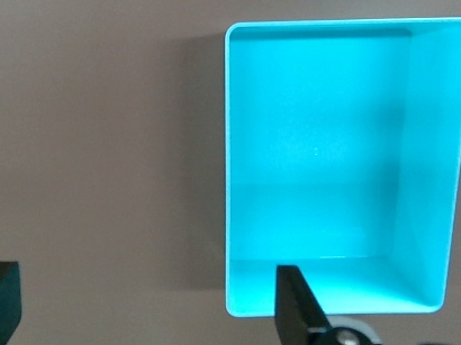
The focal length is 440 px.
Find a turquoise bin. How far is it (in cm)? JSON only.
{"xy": [346, 111], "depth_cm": 53.1}
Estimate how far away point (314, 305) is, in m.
0.120
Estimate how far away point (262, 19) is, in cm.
50.8
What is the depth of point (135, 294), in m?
0.587
